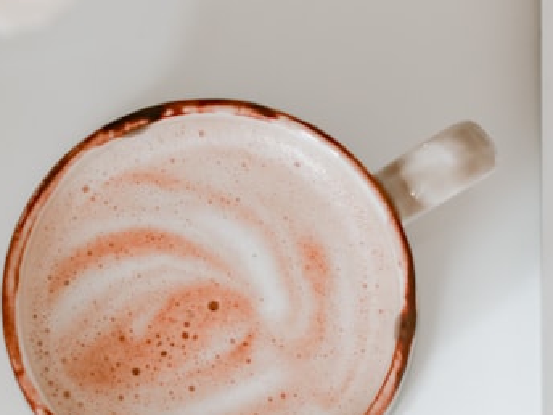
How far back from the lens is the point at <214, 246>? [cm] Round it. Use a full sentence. From the lens, the point at <214, 246> is about 50 cm away.
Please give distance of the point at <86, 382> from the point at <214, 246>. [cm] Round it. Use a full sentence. The point at <86, 382> and the point at <214, 246> sit about 5 cm from each other.
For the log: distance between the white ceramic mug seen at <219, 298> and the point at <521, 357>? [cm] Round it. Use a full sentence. Measured in 3D, the distance from the white ceramic mug seen at <219, 298> to the point at <521, 357> is 8 cm.
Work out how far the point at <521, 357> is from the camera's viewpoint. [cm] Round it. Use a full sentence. The camera is separated from the point at <521, 357> by 50 cm.
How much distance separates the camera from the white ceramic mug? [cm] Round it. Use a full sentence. The camera is separated from the white ceramic mug by 50 cm.
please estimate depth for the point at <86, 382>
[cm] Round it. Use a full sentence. From the lens, the point at <86, 382> is about 49 cm away.
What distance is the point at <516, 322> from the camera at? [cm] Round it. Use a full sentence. Measured from the camera, the point at <516, 322> is 50 cm away.
